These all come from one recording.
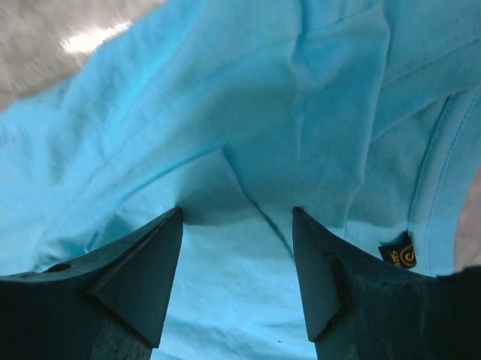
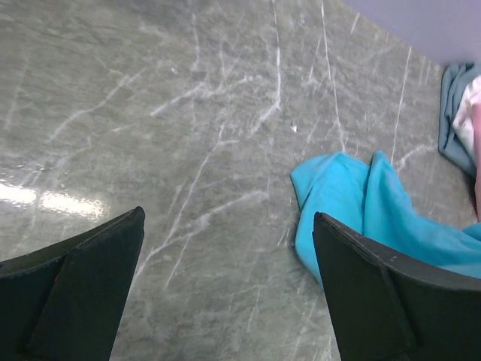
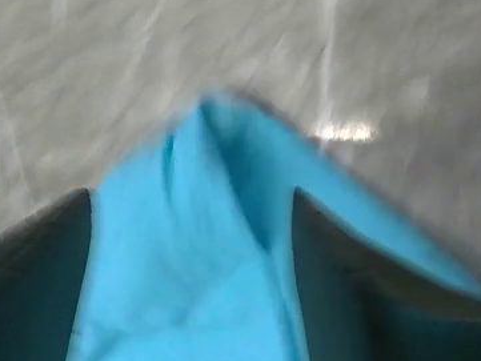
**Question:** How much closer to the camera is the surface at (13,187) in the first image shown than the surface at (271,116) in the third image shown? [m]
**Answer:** 0.069 m

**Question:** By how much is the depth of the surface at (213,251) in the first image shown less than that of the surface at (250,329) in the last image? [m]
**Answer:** 0.079 m

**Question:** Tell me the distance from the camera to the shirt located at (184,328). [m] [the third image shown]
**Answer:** about 0.260 m

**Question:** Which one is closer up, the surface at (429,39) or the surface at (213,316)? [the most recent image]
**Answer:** the surface at (429,39)

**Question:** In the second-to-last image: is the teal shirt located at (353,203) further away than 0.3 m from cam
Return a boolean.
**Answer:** true

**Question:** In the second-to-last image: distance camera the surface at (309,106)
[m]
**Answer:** about 0.438 m

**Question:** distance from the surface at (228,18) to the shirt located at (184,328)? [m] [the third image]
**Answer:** about 0.149 m

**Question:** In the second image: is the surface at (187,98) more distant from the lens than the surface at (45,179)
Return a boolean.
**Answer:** true

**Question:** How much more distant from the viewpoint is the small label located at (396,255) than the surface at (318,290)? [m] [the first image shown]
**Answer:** about 0.056 m

